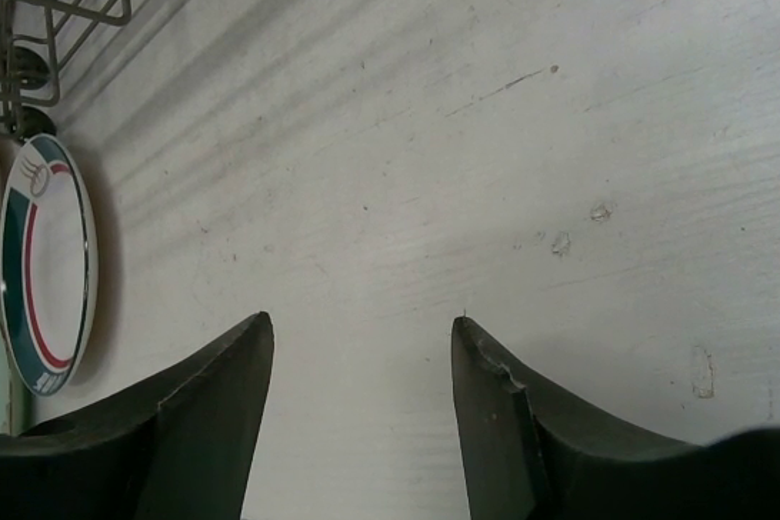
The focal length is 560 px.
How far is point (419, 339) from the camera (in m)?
0.210
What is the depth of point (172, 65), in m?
0.332
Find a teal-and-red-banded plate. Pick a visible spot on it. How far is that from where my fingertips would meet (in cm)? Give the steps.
Where the fingertips would meet: pixel (361, 332), depth ≈ 14.9 cm
Teal-and-red-banded plate: pixel (49, 250), depth ≈ 46.0 cm
Ahead = object depth − fingertip depth = 46.0 − 14.9 = 31.1 cm
Right of the fingertips ≈ -27.2 cm
Down from the fingertips ≈ -3.2 cm
Total distance = √(ahead² + right² + down²) = √(31.1² + (-27.2)² + (-3.2)²) = 41.4 cm
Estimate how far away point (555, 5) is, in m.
0.173
